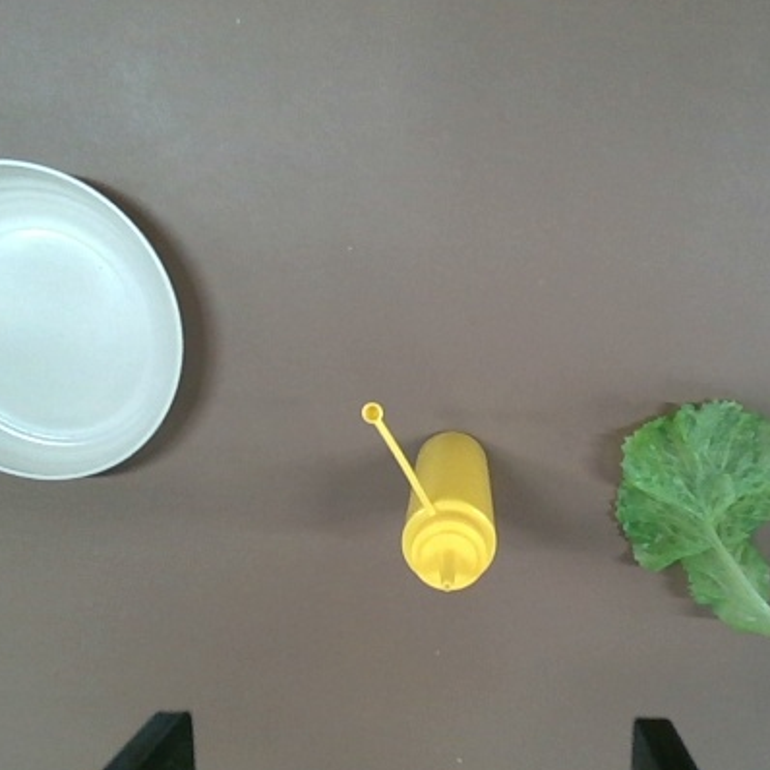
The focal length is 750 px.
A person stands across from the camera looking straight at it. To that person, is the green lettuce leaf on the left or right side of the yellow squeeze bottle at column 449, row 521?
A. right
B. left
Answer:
B.
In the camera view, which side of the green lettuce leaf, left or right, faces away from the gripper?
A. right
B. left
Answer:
A.
